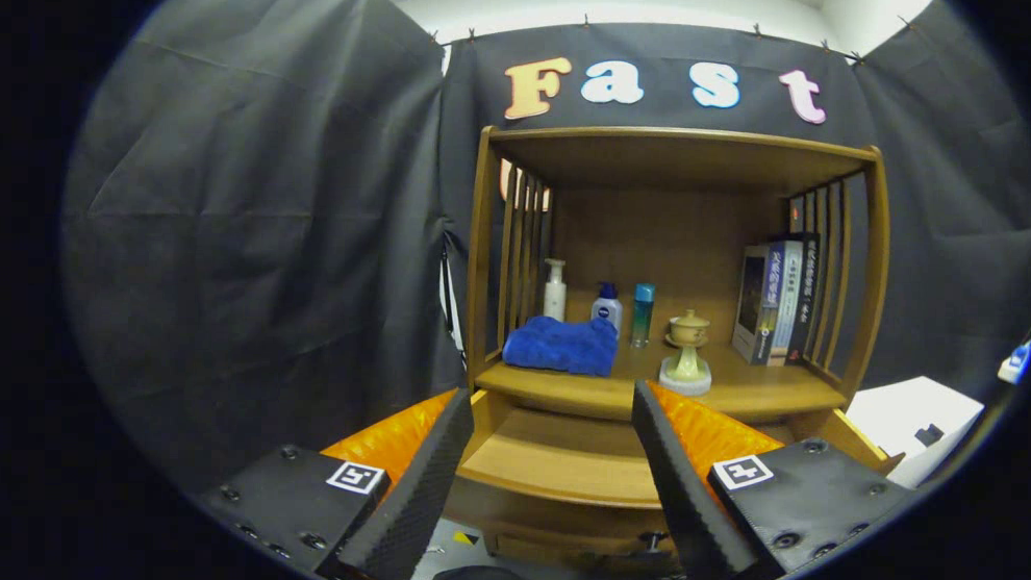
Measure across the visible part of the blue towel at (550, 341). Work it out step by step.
True span ≈ 16.6 cm
Edges: (508, 338), (616, 348)
Span in pixels = sqrt((616 - 508)^2 + (348 - 338)^2) = 108 px
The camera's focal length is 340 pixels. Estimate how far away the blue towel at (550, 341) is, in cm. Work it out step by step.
Depth = focal length * true span / span in pixels = 340 * 16.6 / 108 = 52.3 cm
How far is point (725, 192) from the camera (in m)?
0.678
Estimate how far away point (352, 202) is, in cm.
90.0
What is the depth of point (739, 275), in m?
0.695
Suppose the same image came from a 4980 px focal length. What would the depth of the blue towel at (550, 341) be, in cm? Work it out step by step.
Depth = focal length * true span / span in pixels = 4980 * 16.6 / 108 = 765.4 cm
